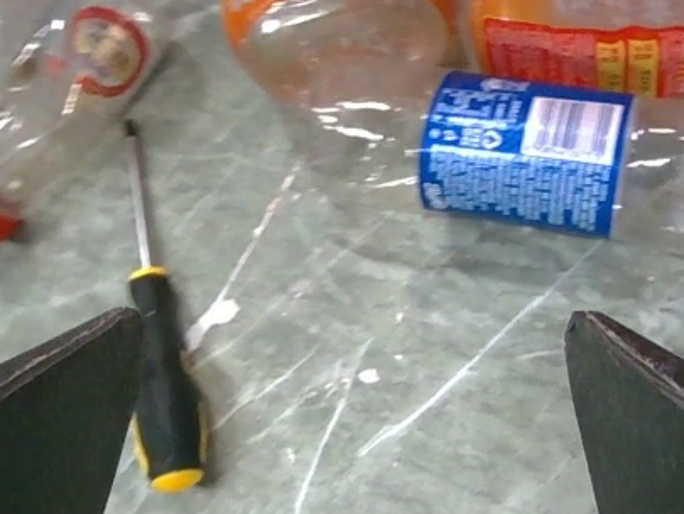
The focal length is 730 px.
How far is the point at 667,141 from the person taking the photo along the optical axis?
0.253 m

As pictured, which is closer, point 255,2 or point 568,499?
point 568,499

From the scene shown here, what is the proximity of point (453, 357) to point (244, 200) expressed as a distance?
133 millimetres

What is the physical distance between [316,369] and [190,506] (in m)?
0.079

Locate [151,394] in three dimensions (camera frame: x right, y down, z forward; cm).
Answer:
(-8.0, 5.8, 31.4)

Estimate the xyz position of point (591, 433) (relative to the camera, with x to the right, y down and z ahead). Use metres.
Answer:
(0.045, 0.032, 0.131)

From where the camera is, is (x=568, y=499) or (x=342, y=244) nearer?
(x=568, y=499)

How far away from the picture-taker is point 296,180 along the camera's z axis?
14.22 inches

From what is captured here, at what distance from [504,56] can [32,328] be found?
26.7 centimetres

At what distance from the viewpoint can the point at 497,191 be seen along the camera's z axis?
0.913 feet

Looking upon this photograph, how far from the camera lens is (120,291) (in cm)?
37.2

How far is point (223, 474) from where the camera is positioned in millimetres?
322

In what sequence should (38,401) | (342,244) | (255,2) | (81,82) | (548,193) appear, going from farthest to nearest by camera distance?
(81,82), (342,244), (255,2), (548,193), (38,401)

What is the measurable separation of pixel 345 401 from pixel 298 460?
0.032 metres

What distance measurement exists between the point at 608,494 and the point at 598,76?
205 millimetres

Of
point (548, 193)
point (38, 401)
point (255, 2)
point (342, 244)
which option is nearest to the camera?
point (38, 401)

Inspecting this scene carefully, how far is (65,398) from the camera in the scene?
118 mm

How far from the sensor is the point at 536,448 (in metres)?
0.284

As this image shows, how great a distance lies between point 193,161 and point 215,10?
9.6cm

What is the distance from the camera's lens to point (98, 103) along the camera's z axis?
1.237ft

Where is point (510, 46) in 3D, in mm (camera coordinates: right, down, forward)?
(68, -84, 288)

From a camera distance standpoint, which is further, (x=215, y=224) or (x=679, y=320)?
(x=215, y=224)

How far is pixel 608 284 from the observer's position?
0.297 meters
